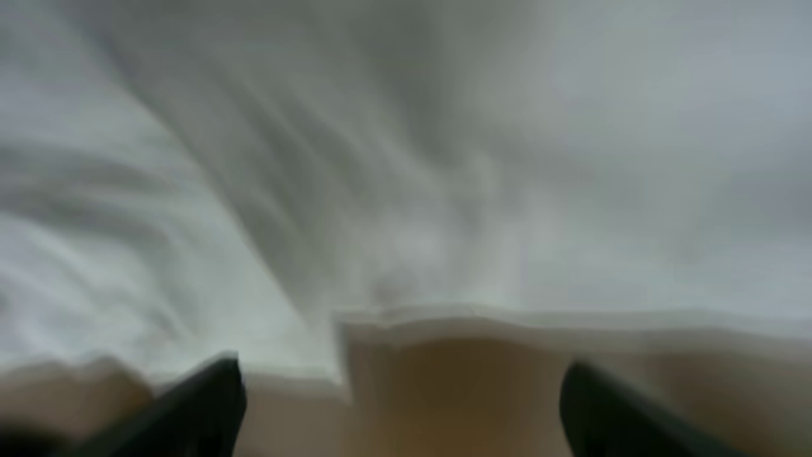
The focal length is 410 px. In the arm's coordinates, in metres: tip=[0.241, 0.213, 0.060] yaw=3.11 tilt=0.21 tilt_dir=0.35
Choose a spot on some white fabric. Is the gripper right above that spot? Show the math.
White fabric: at (528, 159)
Spot straight below the gripper: (440, 229)
Gap right in the image ≈ 0.028 m
Gap up in the image ≈ 0.030 m
Image right, in the arm's axes = (cos(yaw), sin(yaw)) = (cos(3.11), sin(3.11)) = (-1.000, 0.032)
Image up, in the arm's axes = (-sin(yaw), cos(yaw)) = (-0.032, -1.000)
Move = gap right × image right + gap up × image up = 0.028 × (-1.000, 0.032) + 0.030 × (-0.032, -1.000) = (-0.029, -0.029) m
Target = tip + move = (0.241, 0.213) + (-0.029, -0.029) = (0.212, 0.184) m
Distance to move = √((-0.029)² + (-0.029)²) = 0.041 m
Lined up (within 0.02 m)? 0.041 ≥ 0.02, so no
